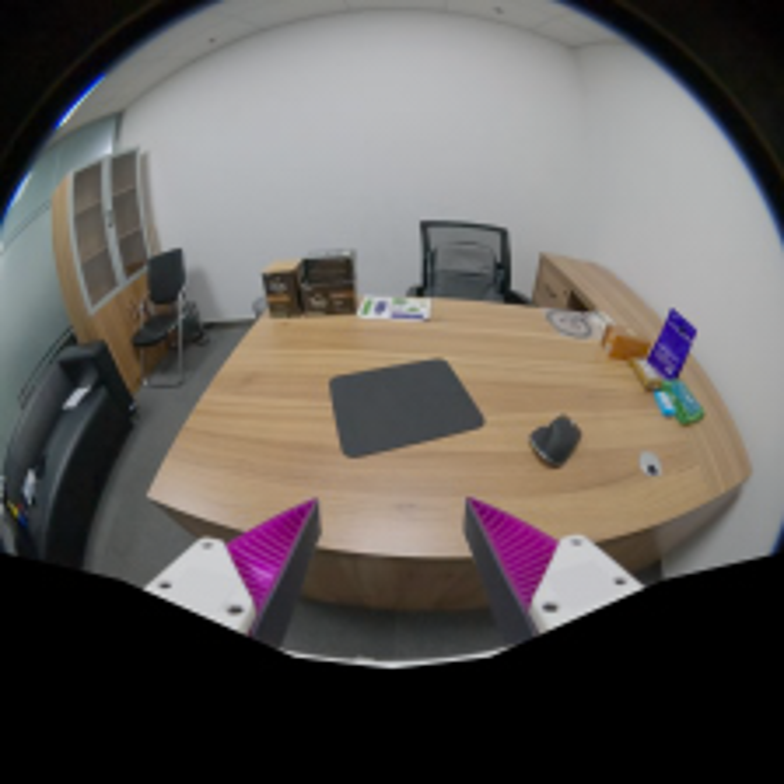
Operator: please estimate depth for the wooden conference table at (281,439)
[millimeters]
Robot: 508 millimeters
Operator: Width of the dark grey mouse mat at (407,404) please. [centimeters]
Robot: 24.8 centimeters
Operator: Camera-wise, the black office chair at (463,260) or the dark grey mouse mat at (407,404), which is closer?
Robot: the dark grey mouse mat
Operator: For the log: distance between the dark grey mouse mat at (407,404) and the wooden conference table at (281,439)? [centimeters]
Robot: 23.8 centimeters
